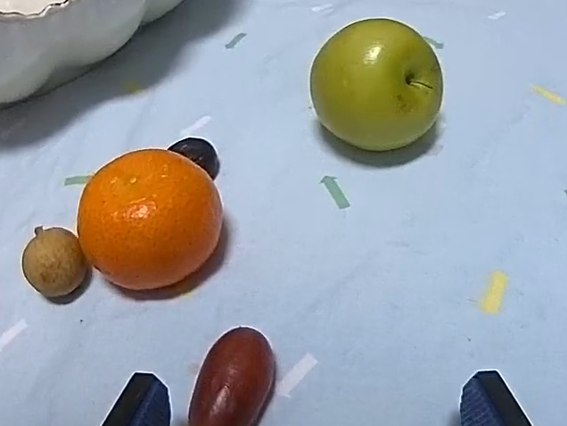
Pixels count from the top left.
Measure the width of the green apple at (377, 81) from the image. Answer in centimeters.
4.7 centimeters
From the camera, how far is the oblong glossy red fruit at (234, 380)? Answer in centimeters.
13.3 centimeters
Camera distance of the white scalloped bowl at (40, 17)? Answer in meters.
0.183 meters
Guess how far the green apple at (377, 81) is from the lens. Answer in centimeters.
17.6 centimeters
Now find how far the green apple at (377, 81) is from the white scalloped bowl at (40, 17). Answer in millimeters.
132 millimeters
